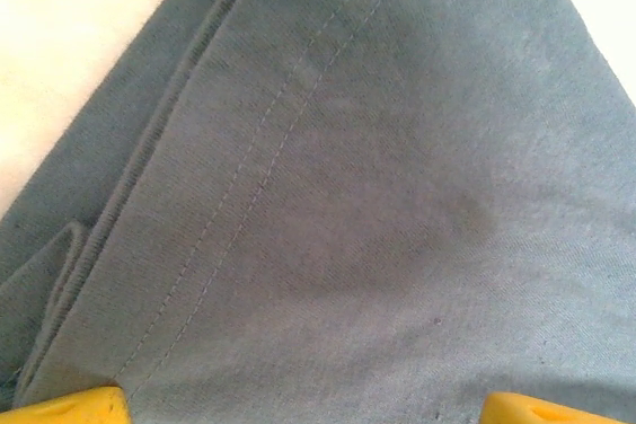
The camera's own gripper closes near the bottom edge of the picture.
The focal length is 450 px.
- the cloth located at column 368, row 199 range from camera (centimetres): 11.2
- lateral correction for the cloth located at column 368, row 199: right
- wrist image vertical delta from the gripper axis to the cloth located at column 368, row 199 (centimetres; count up as positive): 3.4
